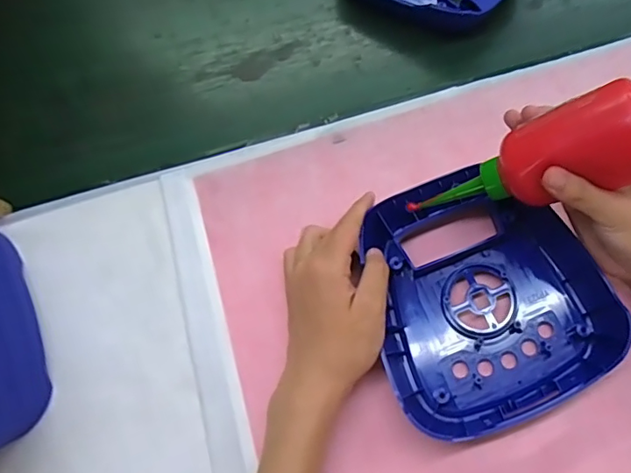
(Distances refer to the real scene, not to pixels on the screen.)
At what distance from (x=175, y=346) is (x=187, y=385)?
0.031 metres

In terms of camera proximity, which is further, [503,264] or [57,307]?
[57,307]

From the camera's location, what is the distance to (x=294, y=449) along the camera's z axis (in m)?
0.327

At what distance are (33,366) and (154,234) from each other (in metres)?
0.121

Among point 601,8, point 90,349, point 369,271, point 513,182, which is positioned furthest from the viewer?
point 601,8

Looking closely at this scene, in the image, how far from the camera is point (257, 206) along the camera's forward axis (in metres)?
0.447

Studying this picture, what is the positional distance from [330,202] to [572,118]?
21.1 centimetres

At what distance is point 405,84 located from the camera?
489 mm

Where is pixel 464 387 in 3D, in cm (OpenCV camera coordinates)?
(10.9, 10.8, 36.6)

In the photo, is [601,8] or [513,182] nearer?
[513,182]

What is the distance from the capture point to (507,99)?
44.0 cm

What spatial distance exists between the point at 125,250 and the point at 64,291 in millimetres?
53

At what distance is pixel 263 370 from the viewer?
0.400 metres

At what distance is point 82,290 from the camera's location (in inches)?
17.50

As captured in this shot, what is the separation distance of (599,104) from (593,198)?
0.060 meters

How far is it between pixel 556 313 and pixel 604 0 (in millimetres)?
343

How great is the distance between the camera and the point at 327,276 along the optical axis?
13.61 inches

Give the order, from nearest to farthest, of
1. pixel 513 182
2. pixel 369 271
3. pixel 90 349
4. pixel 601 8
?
pixel 513 182 → pixel 369 271 → pixel 90 349 → pixel 601 8

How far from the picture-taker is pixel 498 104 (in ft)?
1.445

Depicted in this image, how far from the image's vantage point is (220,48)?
1.734 feet

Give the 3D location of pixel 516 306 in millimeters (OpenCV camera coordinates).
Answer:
(153, 53, 377)

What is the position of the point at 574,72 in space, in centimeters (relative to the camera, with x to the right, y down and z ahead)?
(24.0, -15.3, 43.8)

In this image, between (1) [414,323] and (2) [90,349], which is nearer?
(1) [414,323]
